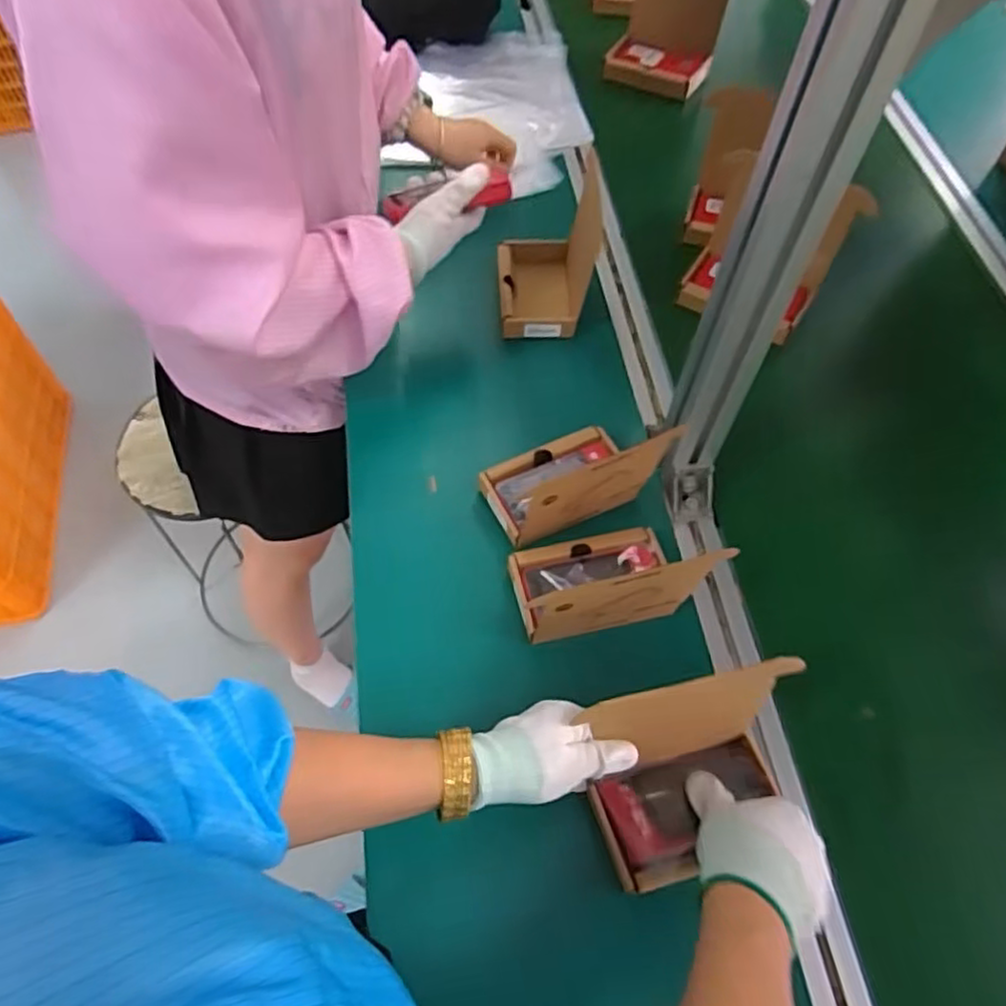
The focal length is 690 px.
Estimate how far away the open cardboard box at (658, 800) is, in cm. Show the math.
Edge pixels: (580, 716), (803, 661)
True span ~ 16.2 cm
Span in pixels = sqrt((803 - 580)**2 + (716 - 661)**2) = 230 px
Depth = focal length * true span / span in pixels = 690 * 16.2 / 230 = 48.6 cm
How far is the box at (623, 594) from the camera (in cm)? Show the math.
Edge pixels: (517, 600), (738, 553)
True span ~ 18.4 cm
Span in pixels = sqrt((738 - 517)**2 + (600 - 553)**2) = 226 px
Depth = focal length * true span / span in pixels = 690 * 18.4 / 226 = 56.2 cm
